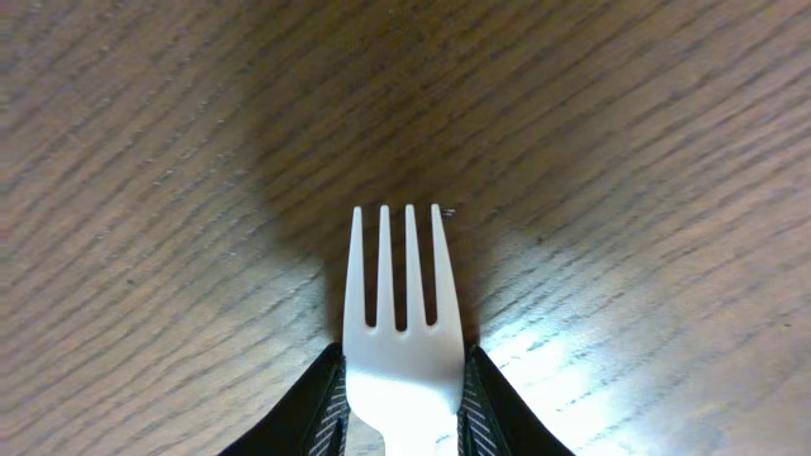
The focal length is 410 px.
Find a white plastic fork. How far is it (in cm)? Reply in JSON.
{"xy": [403, 365], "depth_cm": 8.8}
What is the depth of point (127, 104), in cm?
7.8
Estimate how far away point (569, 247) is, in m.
0.082
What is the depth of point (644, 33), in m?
0.068
